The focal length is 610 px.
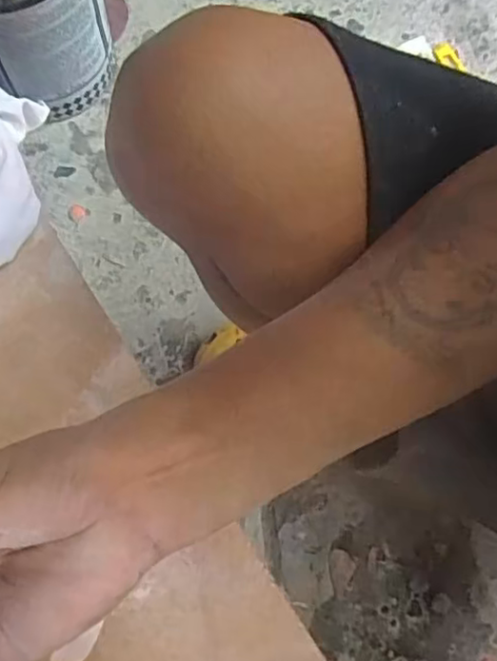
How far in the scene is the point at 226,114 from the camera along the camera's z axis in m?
0.249

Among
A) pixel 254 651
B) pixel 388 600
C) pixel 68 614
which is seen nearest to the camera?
pixel 68 614

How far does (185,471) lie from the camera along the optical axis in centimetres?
23.1

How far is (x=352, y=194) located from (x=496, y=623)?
0.549 m

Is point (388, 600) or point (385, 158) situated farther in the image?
point (388, 600)

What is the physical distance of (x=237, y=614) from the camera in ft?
1.213

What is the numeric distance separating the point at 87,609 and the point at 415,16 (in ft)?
2.498

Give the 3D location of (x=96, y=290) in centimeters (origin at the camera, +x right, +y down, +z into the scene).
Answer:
(-16.9, -4.5, 66.6)

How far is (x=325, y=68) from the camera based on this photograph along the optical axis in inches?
10.06

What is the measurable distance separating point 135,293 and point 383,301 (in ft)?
1.506

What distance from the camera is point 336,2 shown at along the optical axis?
74.2 cm

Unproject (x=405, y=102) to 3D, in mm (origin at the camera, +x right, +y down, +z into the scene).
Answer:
(66, -99, 268)

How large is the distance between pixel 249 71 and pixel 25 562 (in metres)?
0.210

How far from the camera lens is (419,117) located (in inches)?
10.73

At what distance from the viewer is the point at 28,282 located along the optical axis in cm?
38.7

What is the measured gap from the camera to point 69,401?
1.258ft

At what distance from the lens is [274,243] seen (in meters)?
0.272

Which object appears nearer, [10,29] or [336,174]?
[336,174]

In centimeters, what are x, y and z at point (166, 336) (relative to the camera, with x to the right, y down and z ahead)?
(-9.0, 0.5, 66.1)

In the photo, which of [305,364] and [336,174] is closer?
[305,364]

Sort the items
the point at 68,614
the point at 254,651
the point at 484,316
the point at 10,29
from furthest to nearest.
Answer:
the point at 10,29 → the point at 254,651 → the point at 484,316 → the point at 68,614

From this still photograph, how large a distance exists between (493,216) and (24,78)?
0.521 metres

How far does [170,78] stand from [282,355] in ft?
0.407
